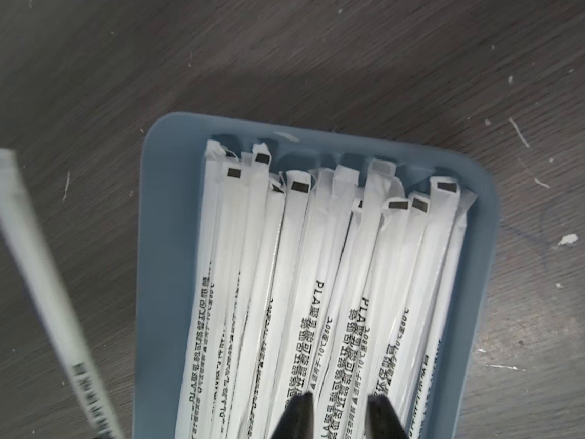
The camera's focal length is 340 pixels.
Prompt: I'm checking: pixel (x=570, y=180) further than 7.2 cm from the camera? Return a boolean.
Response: true

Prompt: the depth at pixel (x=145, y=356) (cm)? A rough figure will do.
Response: 23

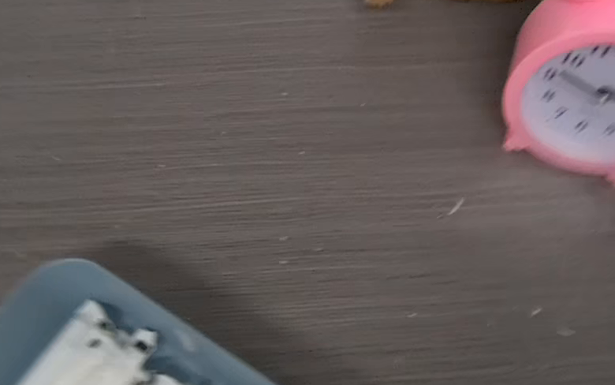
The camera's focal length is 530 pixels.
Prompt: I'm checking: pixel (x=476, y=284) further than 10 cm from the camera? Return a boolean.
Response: true

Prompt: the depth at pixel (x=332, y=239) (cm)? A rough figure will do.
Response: 31

